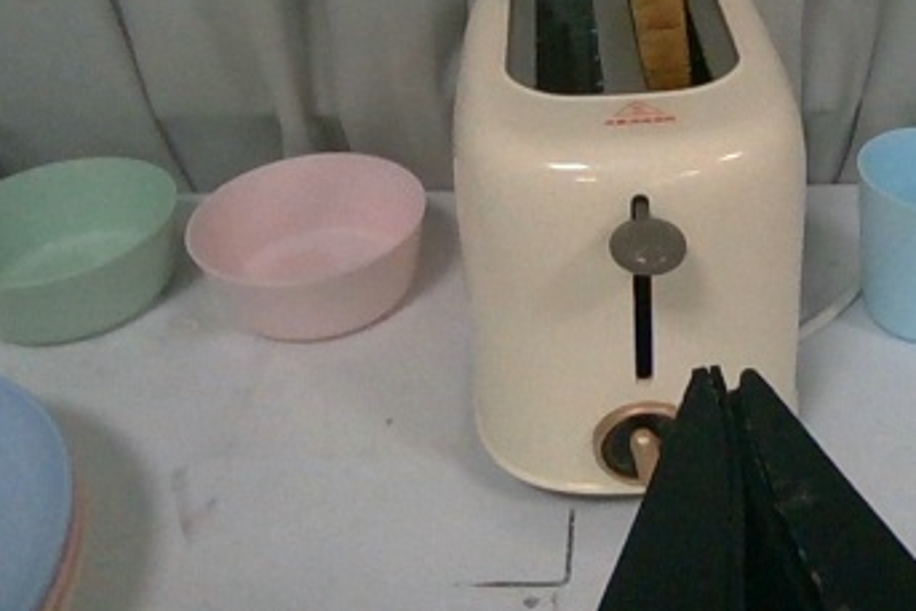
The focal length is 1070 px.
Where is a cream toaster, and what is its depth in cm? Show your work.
Position in the image: (628, 217)
Endpoints: (460, 220), (802, 220)
Size in the image = 802 - 460 = 342 px
Real size: about 12.0 cm
Distance from the camera = focal length * real size / size in the image = 1070 * 12.0 / 342 = 37.5 cm
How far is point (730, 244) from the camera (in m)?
0.360
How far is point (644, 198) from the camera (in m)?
0.347
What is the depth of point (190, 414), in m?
0.475
